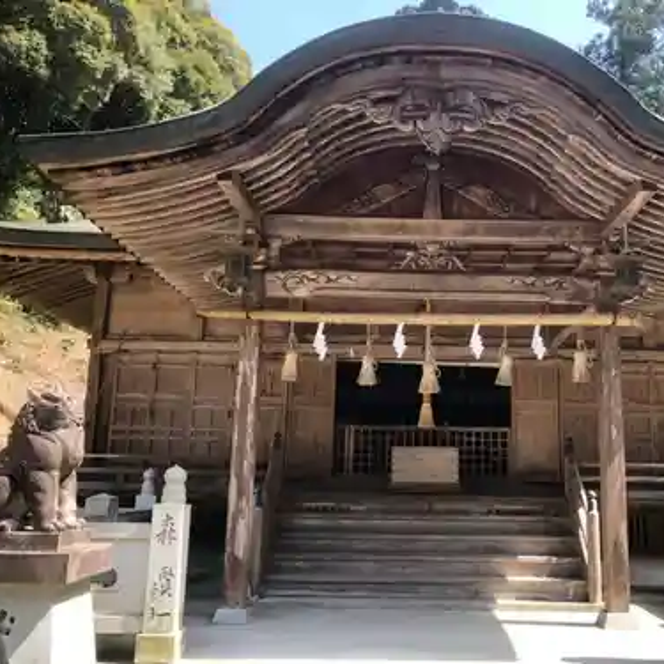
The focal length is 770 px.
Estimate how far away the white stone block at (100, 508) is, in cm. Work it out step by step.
Endpoints: (83, 506), (118, 506)
Actual span ≈ 38.2 cm
Span in the image = 118 - 83 = 35 px
Depth = focal length · actual span / span in the image = 770 · 38.2 / 35 = 840.4 cm
